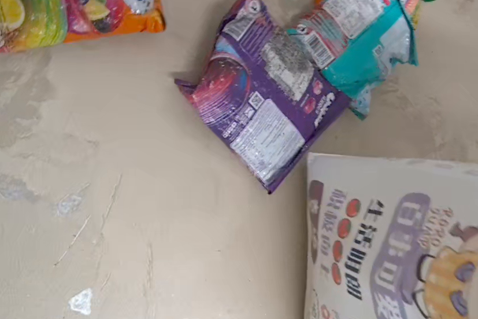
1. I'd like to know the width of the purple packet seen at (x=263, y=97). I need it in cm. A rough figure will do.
Maybe 13 cm.
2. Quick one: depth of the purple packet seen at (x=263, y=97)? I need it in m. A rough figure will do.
About 0.36 m from the camera.
